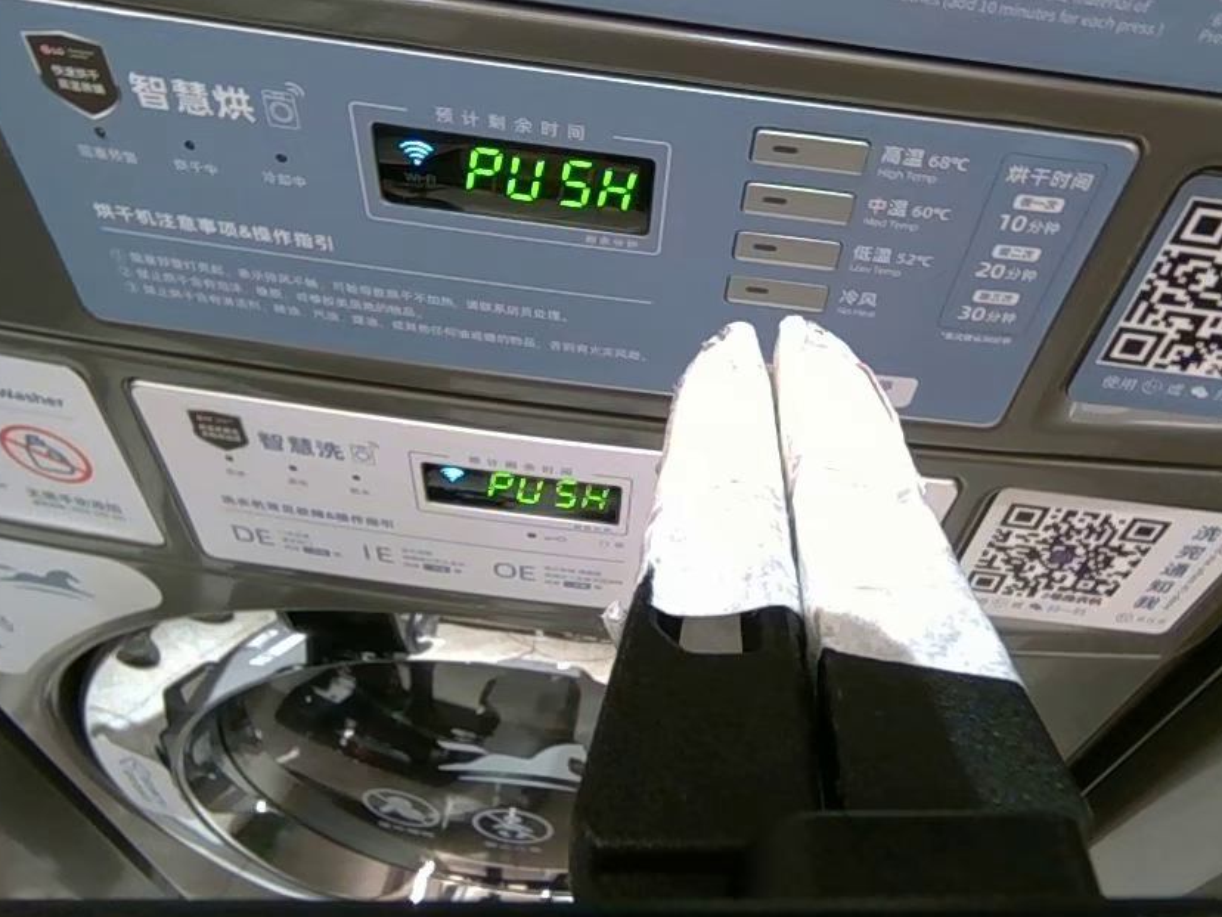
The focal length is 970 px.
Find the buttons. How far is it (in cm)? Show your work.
Position in the image: (806, 152)
Opposite edges: (752, 145), (867, 159)
Span in pixels = √((867 − 752)² + (159 − 145)²) = 116 px
Physical span ≈ 2.7 cm
Distance from the camera = focal length × physical span / span in pixels = 970 × 2.7 / 116 = 22.6 cm
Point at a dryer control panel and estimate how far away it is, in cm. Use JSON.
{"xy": [229, 226], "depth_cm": 25.6}
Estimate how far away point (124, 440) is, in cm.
33.6
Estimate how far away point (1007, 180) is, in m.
0.233
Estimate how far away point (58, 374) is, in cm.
31.2
